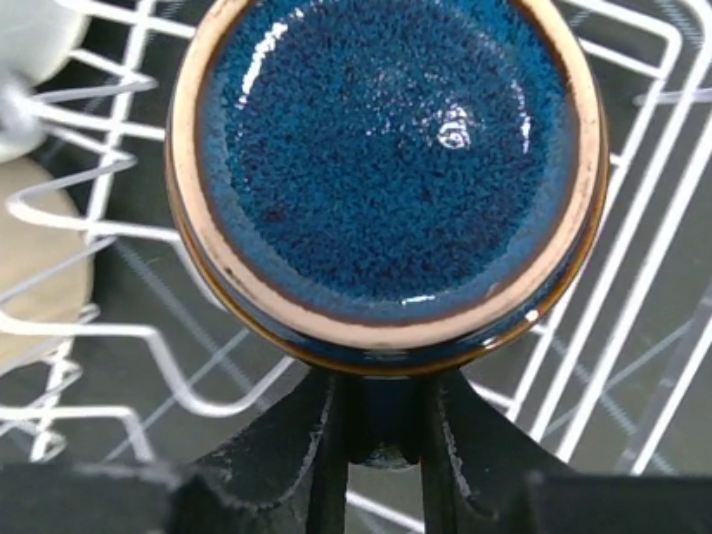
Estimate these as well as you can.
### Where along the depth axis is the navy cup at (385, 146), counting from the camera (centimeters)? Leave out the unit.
8

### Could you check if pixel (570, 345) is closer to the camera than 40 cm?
yes

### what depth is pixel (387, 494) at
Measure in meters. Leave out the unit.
0.28

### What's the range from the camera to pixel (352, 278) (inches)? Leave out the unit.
3

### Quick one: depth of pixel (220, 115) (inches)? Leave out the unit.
3

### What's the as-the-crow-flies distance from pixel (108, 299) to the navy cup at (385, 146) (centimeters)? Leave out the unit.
24

